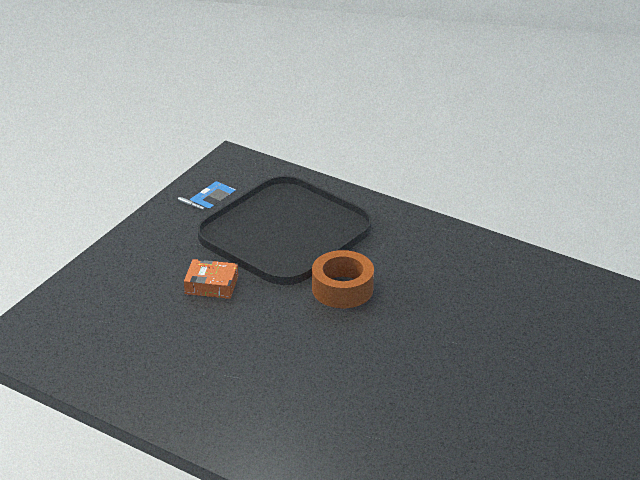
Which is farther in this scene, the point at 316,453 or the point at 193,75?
the point at 193,75

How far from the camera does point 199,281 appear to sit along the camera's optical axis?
2.42 metres

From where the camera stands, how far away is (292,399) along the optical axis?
2.21 metres

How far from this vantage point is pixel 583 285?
2462 mm

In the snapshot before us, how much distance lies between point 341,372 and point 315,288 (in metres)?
0.21

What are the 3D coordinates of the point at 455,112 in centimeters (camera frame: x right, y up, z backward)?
(49.4, 46.5, -474.9)

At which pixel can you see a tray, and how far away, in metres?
(283,228), 2.604 metres

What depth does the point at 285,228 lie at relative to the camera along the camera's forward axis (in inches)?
102.52

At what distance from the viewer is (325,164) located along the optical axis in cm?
446.5

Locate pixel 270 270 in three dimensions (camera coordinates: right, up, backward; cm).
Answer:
(-9.5, -5.8, -249.2)

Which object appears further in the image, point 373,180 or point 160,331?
point 373,180

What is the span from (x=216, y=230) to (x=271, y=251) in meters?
0.13

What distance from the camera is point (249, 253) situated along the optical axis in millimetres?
2536

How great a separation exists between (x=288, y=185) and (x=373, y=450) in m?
0.78

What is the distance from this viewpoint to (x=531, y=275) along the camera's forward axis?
248.6 cm

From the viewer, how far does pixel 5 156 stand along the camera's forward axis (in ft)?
14.77

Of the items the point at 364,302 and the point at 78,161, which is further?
the point at 78,161

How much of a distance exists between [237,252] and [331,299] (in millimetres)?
245
